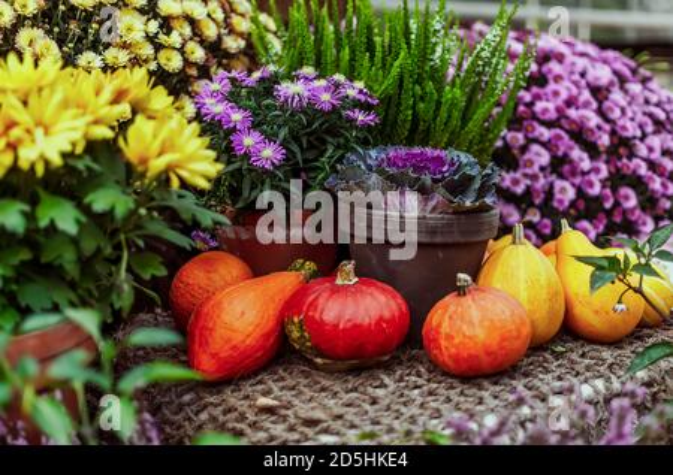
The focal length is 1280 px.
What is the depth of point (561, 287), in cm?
147.5
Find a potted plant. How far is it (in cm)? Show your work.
Location: (278, 153)
Edges: (254, 272), (296, 72)
Span in the image = √((296 − 254)² + (272 − 72)²) = 204 px
Real span ≈ 24.8 cm
Distance = focal length × real span ÷ span in the image = 1280 × 24.8 ÷ 204 = 155.6 cm
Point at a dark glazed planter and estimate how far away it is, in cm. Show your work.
Location: (429, 259)
Edges: (358, 274), (497, 230)
Span in the image = √((497 − 358)² + (274 − 230)²) = 146 px
Real span ≈ 16.5 cm
Distance = focal length × real span ÷ span in the image = 1280 × 16.5 ÷ 146 = 144.7 cm
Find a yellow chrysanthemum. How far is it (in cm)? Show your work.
Location: (171, 151)
Edges: (127, 133), (219, 171)
Span in the image = √((219 − 127)² + (171 − 133)²) = 100 px
Real span ≈ 9.2 cm
Distance = focal length × real span ÷ span in the image = 1280 × 9.2 ÷ 100 = 117.8 cm
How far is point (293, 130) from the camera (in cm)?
154.8
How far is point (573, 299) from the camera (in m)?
1.493
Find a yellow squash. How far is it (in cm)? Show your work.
Location: (528, 284)
Edges: (504, 247), (557, 330)
Span in the image = √((557 − 504)² + (330 − 247)²) = 98 px
Real span ≈ 11.2 cm
Distance = focal length × real span ÷ span in the image = 1280 × 11.2 ÷ 98 = 146.3 cm
